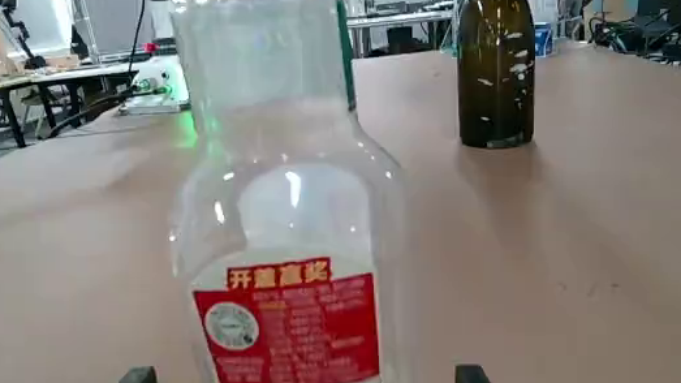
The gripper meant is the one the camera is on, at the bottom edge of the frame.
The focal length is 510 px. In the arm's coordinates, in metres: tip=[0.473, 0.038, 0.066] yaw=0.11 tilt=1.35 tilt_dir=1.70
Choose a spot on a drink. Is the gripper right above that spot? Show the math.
Drink: pixel (287, 233)
Going straight down, the gripper lands: below the picture
Error right in the picture ~ 0.003 m
Error up in the picture ~ -0.029 m (measured parallel to the ground, though from here the point appears above the landing spot)
Picture right, in the arm's axes = (cos(yaw), sin(yaw)) = (cos(0.11), sin(0.11)) = (0.994, 0.110)
Picture up, in the arm's axes = (-sin(yaw), cos(yaw)) = (-0.110, 0.994)
Move = error right * picture right + error up * picture up = 0.003 * (0.994, 0.110) + (-0.029) * (-0.110, 0.994) = (0.006, -0.028) m
New position = tip + move = (0.473, 0.038) + (0.006, -0.028) = (0.479, 0.010) m
Length of the move = sqrt(0.006**2 + (-0.028)**2) = 0.029 m
Lined up (within 0.02 m)? 0.029 >= 0.02, so no
